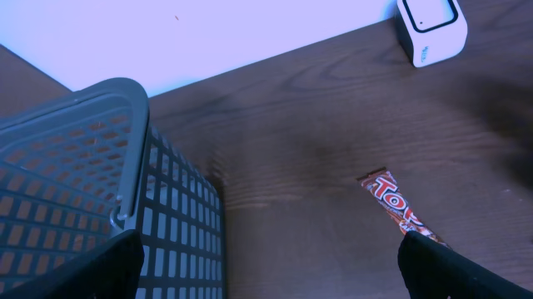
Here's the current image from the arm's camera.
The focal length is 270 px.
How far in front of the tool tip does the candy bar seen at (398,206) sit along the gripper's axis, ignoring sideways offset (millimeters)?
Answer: 256
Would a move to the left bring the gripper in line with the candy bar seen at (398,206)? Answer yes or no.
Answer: No.
